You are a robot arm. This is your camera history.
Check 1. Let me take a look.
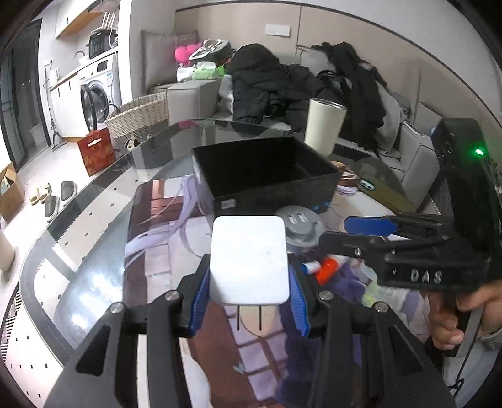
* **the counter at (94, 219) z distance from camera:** 0.245 m
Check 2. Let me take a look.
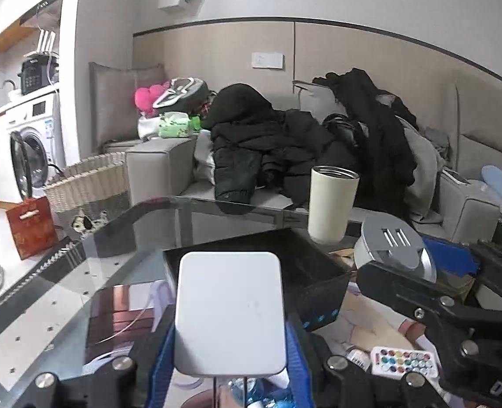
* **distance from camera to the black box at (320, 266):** 0.313 m
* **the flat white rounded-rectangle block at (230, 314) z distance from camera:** 0.103 m
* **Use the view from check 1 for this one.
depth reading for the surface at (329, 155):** 0.433 m
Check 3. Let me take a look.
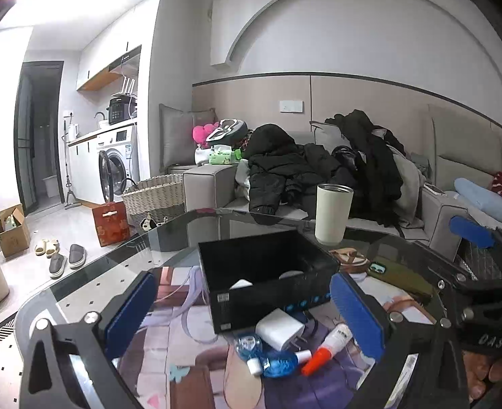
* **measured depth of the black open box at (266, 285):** 0.222 m
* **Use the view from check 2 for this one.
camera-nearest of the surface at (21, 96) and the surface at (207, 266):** the surface at (207, 266)
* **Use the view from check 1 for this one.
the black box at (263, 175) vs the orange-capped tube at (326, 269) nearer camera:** the orange-capped tube
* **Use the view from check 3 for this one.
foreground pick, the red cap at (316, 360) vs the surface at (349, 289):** the surface at (349, 289)
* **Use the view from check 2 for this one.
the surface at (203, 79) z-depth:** 1.502 m
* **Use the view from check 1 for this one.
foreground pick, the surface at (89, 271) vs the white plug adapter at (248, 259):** the white plug adapter at (248, 259)
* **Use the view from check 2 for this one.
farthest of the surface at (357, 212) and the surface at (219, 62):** the surface at (219, 62)
